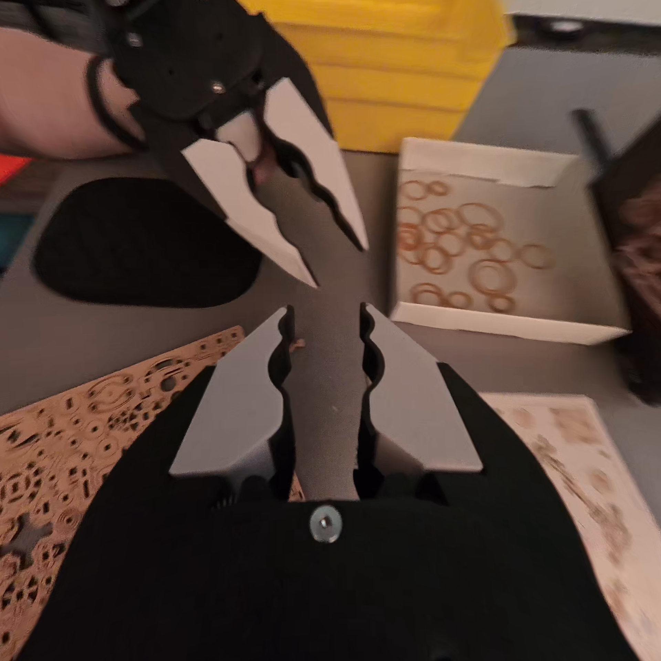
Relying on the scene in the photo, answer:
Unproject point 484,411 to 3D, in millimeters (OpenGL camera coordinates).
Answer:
(42, -22, -77)

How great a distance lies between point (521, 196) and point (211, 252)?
0.32 m

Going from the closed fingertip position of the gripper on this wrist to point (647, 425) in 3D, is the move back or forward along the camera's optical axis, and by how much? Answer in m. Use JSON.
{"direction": "forward", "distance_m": 0.059}

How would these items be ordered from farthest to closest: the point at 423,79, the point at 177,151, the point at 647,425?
the point at 423,79 > the point at 647,425 > the point at 177,151

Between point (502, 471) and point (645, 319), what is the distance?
0.818ft

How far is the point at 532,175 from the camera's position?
0.948ft

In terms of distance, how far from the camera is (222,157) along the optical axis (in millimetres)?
154

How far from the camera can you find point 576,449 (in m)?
0.20

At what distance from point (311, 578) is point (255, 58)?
214 mm

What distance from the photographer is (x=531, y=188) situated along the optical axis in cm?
29.8

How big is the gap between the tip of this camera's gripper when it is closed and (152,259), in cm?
16.8

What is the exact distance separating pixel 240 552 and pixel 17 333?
289mm

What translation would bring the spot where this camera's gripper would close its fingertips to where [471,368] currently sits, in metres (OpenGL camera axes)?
(0.115, -0.044, -0.070)

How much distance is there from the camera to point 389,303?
0.794 feet

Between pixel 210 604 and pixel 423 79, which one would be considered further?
pixel 423 79

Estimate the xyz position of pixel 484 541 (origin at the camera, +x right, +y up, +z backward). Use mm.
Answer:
(26, -36, -48)

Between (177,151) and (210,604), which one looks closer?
(210,604)

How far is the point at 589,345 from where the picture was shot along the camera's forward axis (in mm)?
235

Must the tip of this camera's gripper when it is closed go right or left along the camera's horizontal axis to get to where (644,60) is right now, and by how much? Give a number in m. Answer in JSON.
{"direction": "right", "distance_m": 0.458}

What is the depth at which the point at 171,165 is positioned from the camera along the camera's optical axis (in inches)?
5.93

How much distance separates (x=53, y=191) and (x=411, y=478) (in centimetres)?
39.6

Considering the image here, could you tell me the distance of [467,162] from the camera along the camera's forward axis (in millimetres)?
286

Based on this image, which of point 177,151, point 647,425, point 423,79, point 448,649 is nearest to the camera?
point 448,649

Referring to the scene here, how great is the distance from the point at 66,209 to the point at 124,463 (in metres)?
0.29

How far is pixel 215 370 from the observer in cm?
9.1

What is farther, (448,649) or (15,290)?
(15,290)

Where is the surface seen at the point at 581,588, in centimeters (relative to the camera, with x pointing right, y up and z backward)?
(4.1, -4.3, -4.6)
